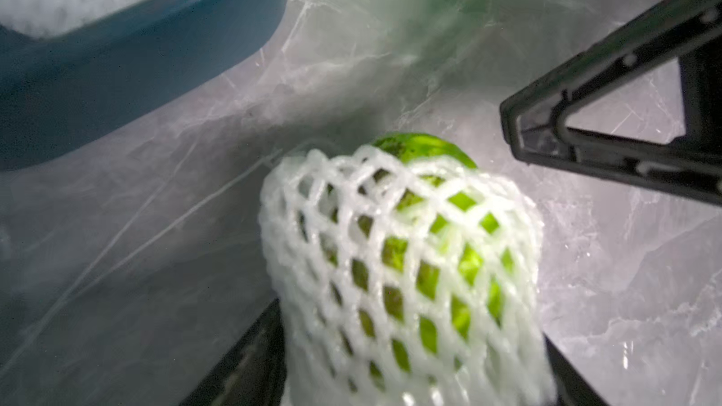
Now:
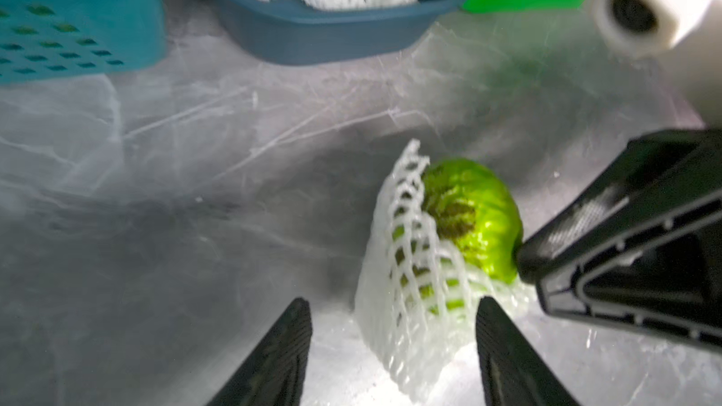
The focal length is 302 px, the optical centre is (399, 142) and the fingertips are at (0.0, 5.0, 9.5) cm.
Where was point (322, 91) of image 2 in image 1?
[135, 173]
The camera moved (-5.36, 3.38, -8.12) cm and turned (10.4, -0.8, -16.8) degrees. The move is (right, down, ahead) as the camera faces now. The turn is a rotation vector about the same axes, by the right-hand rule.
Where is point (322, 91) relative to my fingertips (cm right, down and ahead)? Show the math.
Match in image 1: (135, 173)
Lens distortion: small
With the camera's turn undone = (135, 173) rotated by (-10.4, 0.8, 16.8) degrees = (134, 150)
Disparity in x = 134 - 322 = -188 px
Pixels from centre = 134 - 399 = -265 px
Depth = (focal length · move right - pixels from centre · move ahead) / disparity = (302 · (-5.36) - (-265) · (-8.12)) / (-188) = (-1618.72 - 2151.8) / (-188) = -3770.52 / (-188) = 20.1 cm
Right of the camera ≈ -5.1 cm
Down from the camera ≈ -3.2 cm
Offset = (right, down, depth) - fingertips = (-5.1, -3.2, 20.1) - (0.0, 5.0, 9.5) = (-5.1, -8.2, 10.6) cm
Would the fingertips close on that exact spot? no
